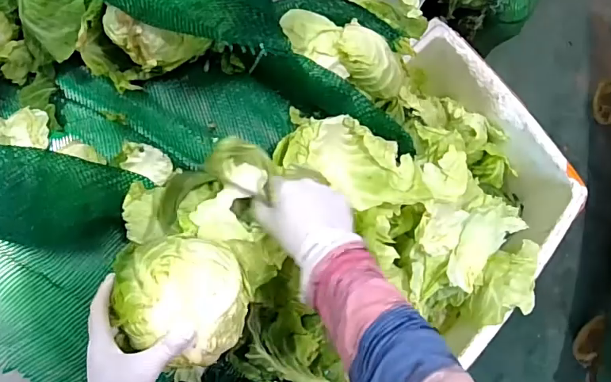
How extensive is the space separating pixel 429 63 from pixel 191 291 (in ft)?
2.32

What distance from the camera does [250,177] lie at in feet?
1.77

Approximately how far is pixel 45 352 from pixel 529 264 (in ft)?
2.44

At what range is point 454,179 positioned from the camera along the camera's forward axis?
26.57 inches

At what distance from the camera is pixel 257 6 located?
1.705 ft

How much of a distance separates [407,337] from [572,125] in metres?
1.73

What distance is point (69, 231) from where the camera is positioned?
1.650 ft

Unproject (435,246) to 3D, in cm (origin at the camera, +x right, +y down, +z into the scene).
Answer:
(16.7, 6.6, 60.1)

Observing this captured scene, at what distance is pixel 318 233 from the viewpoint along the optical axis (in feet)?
1.53

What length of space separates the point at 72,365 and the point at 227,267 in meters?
0.20

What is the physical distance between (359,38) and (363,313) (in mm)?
370

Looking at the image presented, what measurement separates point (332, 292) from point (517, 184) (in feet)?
2.30

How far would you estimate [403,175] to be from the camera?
0.59m

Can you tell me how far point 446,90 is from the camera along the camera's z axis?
952 millimetres

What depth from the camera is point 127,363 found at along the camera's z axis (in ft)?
1.29

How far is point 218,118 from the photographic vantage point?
2.022ft

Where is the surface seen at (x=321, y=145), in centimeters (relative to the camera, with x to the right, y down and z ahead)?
(2.0, -5.7, 60.5)

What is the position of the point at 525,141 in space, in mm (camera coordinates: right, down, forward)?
(434, -104, 880)
